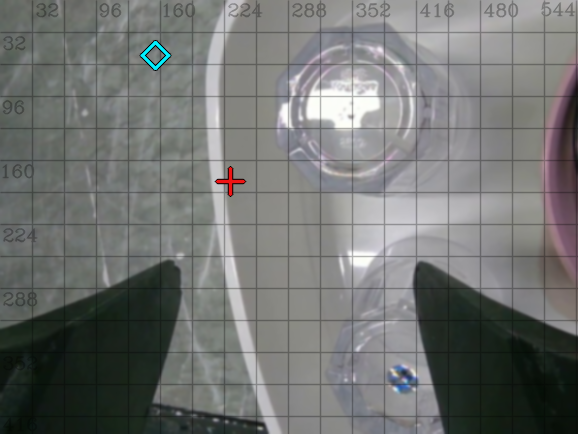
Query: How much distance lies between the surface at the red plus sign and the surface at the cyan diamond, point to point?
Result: 157 millimeters
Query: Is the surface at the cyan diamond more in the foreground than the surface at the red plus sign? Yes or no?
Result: No
